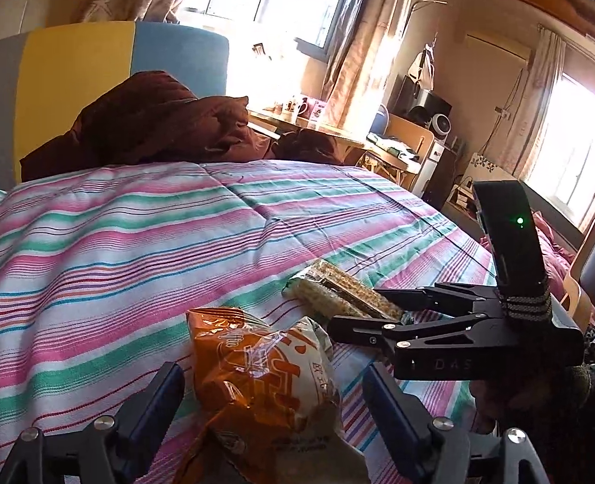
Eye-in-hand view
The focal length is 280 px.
Q: Quick one: depth of the point at [197, 402]? I need it in feet.
A: roughly 0.4 ft
Q: Please compute the straight-line distance between the point at [384, 119] and the point at [410, 336]. I need it in feet.
A: roughly 7.2 ft
Q: how far between the point at [458, 223] and the point at [476, 226]
I need it in feet.
A: roughly 0.6 ft
Q: Calculate the distance from the point at [154, 228] to the point at [197, 402]. I need it in feet.
A: roughly 0.6 ft
